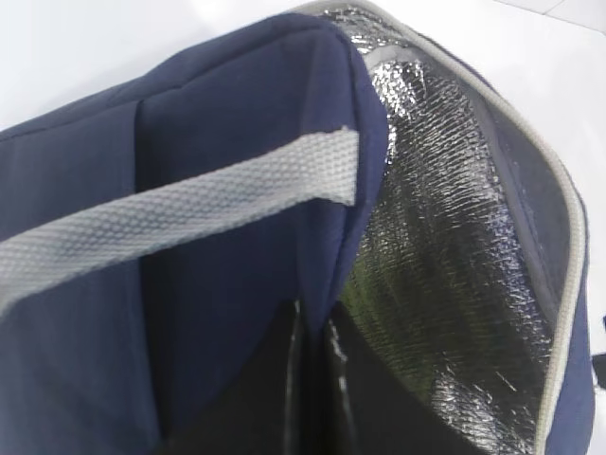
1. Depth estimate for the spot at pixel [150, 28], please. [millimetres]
363 millimetres.
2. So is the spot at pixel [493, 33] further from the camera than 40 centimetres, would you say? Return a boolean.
True
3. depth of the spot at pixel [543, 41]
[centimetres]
67.9 centimetres.
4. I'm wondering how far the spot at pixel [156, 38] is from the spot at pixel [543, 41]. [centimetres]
56.9 centimetres.
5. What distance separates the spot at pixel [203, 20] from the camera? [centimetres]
39.2 centimetres.
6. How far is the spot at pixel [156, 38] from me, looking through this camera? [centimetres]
36.4 centimetres.
